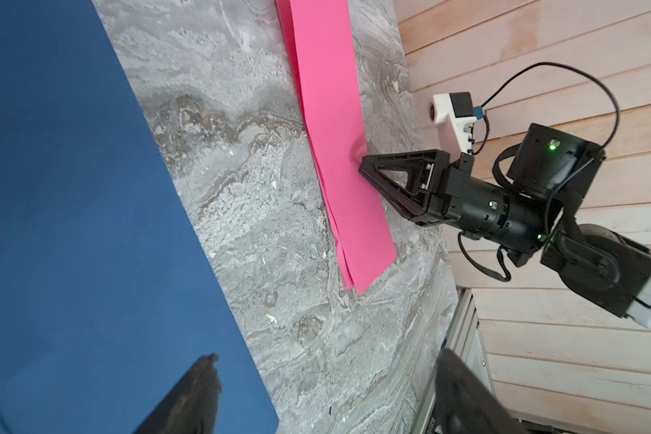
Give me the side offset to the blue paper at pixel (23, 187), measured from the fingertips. 13.7 cm left
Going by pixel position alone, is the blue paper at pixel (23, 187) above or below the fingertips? above
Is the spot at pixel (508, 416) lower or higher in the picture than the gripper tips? lower
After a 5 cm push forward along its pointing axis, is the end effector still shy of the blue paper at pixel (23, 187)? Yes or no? yes
